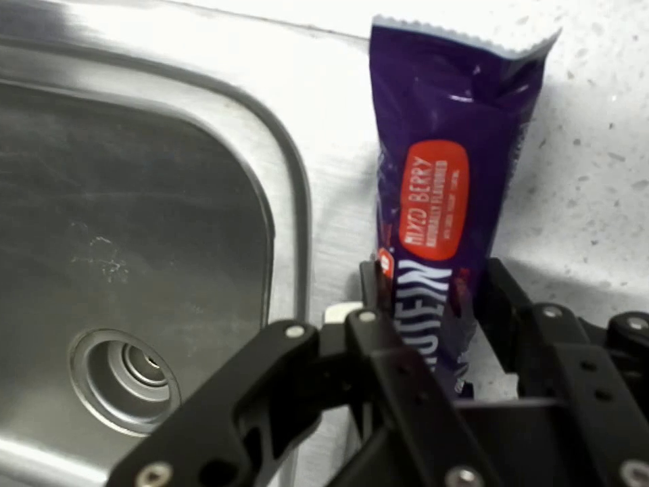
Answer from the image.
Please tell me the depth of the mixed berry protein bar located at column 445, row 203 as seen from the camera.
Answer: Estimated at 138 mm.
Could you estimate how far the surface at column 337, row 62 is from the camera?
Answer: Close to 157 mm.
Roughly how far is the mixed berry protein bar located at column 445, row 203 from the surface at column 334, row 117 in the actual scene?
Answer: Around 51 mm.
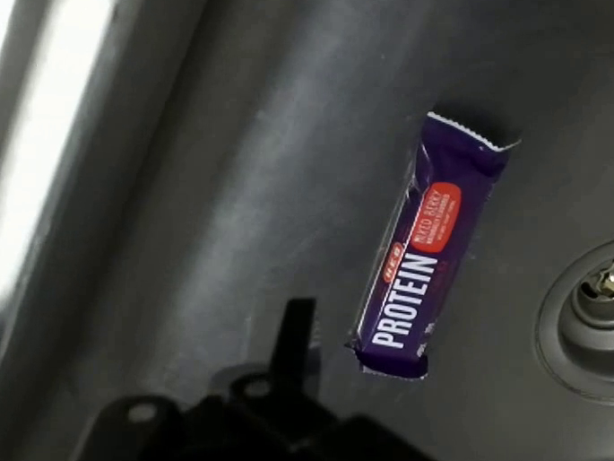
Please tell me the depth of the candy bar located at column 428, row 253 as seen from the camera.
Answer: Estimated at 329 mm.
Could you estimate how far the surface at column 367, row 101 is from the camera?
Answer: Close to 300 mm.
Roughly how far is the candy bar located at column 428, row 253 from the surface at column 426, row 369 in the actual scene?
Answer: Around 75 mm.
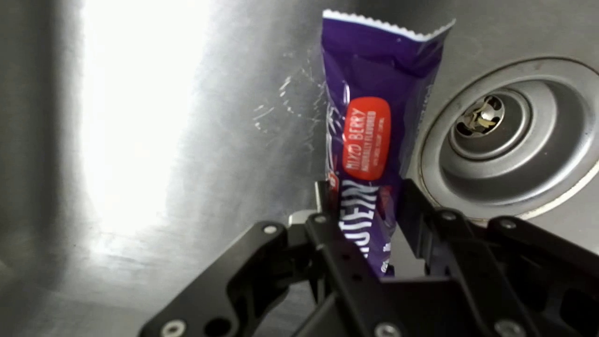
Please tell me the depth of the round metal drain located at column 510, row 140 as seen from the camera.
Answer: Estimated at 229 mm.
Could you estimate how far the surface at column 462, row 243 is from the camera?
Answer: Close to 105 mm.
Roughly how far is the surface at column 143, row 47 from the round metal drain located at column 510, row 140 in the actual scene?
Answer: Around 226 mm.
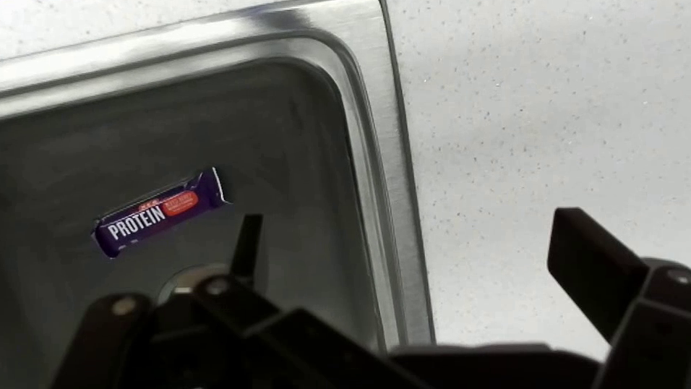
Please tell me the depth of the candy bar located at column 160, row 213 as seen from the camera.
Answer: Estimated at 552 mm.
Could you estimate how far the steel double sink located at column 395, row 205 is from the camera?
Answer: Close to 482 mm.
Roughly how far is the surface at column 102, row 116 from the steel double sink located at column 395, row 205 in the actual scene?
Answer: Around 289 mm.
